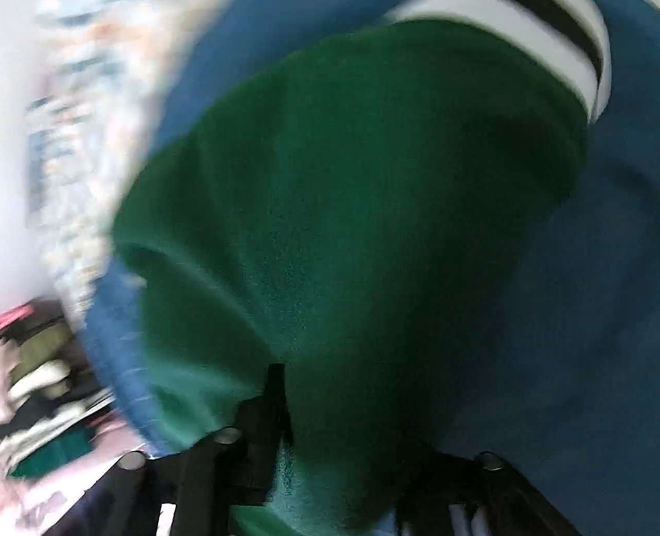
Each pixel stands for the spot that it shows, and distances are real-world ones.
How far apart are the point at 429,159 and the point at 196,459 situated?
8.7cm

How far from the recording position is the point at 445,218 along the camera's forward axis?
65 mm

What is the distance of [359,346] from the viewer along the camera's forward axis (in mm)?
73

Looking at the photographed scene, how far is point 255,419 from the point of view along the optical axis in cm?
8.1

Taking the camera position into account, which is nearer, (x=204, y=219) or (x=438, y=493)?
(x=438, y=493)

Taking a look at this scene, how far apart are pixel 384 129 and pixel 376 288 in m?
0.04

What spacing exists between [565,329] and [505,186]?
0.146ft

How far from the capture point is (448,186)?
64 millimetres

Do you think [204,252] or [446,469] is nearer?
[446,469]

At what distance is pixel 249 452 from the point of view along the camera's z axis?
0.07m

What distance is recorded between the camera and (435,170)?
0.209ft

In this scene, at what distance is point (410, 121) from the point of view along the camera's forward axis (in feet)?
0.21

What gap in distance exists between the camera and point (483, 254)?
6.9 cm

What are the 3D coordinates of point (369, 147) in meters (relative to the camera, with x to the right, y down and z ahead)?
(0.009, -0.028, 0.070)

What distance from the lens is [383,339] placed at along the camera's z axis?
0.07m

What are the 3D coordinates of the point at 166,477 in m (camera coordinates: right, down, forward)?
(-0.041, 0.053, 0.060)

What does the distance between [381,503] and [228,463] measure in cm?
4.3

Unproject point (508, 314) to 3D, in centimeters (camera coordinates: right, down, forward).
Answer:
(4.7, 1.2, 7.4)

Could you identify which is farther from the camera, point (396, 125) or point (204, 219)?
point (204, 219)

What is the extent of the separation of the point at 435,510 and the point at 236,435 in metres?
0.05

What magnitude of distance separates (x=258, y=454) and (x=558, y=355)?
88 millimetres
